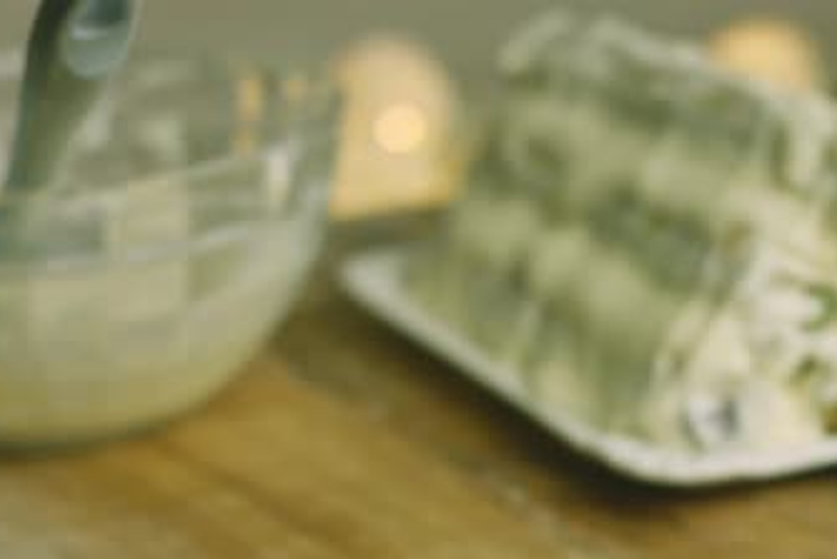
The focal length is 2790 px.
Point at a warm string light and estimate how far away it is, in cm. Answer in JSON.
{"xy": [394, 129], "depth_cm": 104.3}
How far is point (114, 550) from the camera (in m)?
0.65
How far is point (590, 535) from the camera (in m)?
0.65
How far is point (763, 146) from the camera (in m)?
0.68
